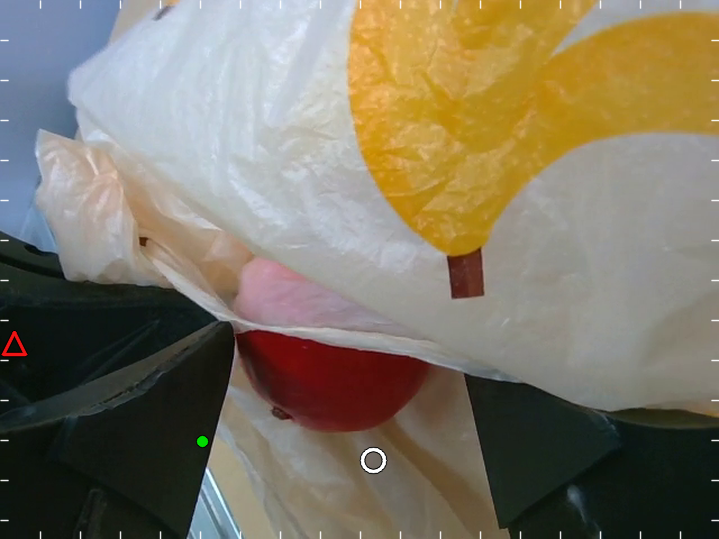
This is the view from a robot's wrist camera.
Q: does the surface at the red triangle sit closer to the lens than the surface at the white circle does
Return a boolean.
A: True
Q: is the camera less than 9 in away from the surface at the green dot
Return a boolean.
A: True
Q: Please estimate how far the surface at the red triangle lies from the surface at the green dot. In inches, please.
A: 3.1
